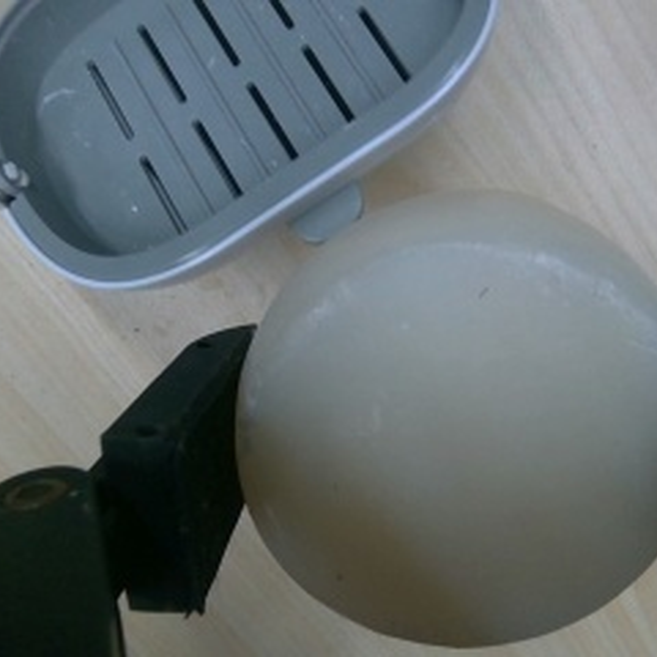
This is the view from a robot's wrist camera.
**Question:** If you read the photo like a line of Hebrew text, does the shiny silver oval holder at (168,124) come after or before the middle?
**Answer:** after

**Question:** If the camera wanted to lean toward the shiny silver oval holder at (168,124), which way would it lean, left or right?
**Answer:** left

